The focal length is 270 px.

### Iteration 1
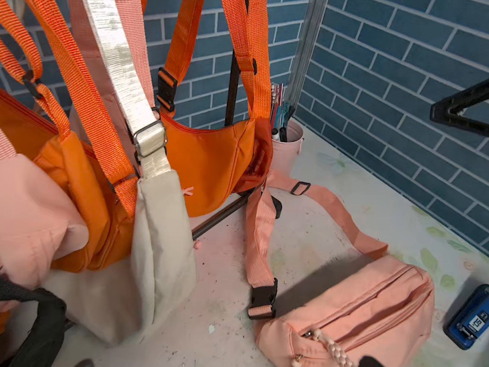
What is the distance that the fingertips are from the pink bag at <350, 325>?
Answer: 12.7 inches

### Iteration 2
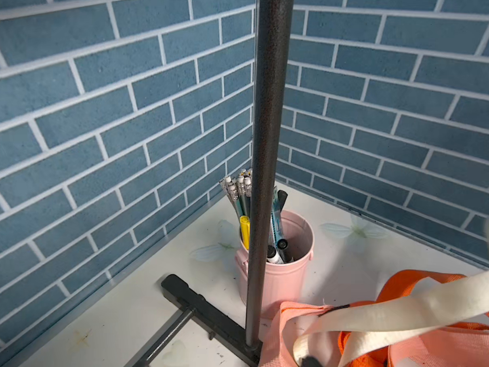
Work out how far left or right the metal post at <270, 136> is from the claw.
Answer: 1.0 inches right
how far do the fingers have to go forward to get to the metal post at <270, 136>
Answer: 3.9 inches
